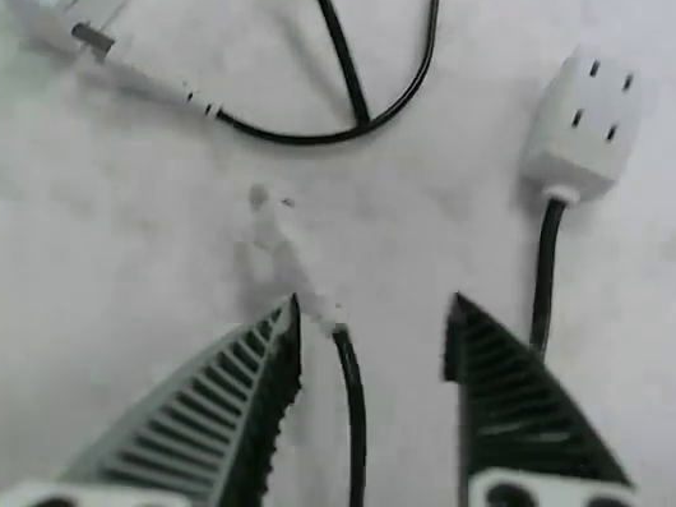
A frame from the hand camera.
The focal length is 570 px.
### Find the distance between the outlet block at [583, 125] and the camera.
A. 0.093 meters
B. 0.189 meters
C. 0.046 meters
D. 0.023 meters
B

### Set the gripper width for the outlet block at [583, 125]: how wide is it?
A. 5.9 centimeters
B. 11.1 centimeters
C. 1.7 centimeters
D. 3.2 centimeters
D

